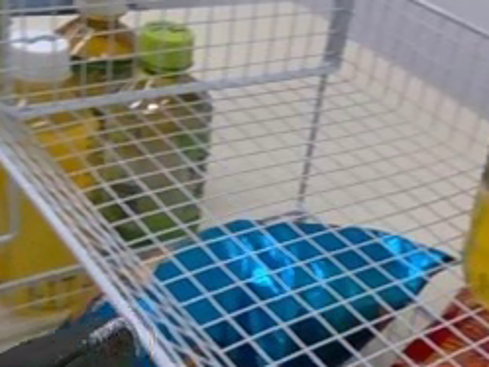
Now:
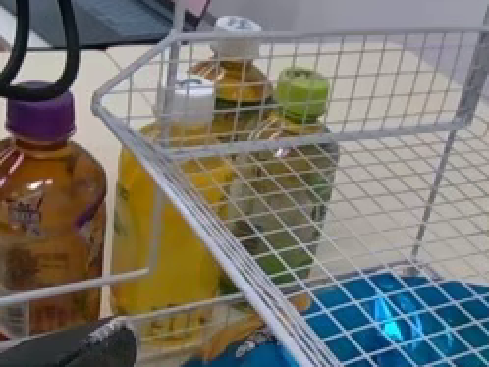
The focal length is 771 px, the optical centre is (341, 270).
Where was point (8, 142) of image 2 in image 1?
out of view
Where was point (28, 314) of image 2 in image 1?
out of view
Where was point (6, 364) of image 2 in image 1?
on the gripper
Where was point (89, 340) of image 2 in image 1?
on the gripper
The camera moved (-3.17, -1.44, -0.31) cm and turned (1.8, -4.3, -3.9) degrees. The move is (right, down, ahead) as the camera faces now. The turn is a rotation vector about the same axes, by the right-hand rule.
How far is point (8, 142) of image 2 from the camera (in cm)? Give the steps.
In image 1: out of view, so can't triangulate
Depth ≈ 35.6 cm
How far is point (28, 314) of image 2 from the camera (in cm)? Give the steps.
In image 1: out of view, so can't triangulate
Depth ≈ 37.1 cm
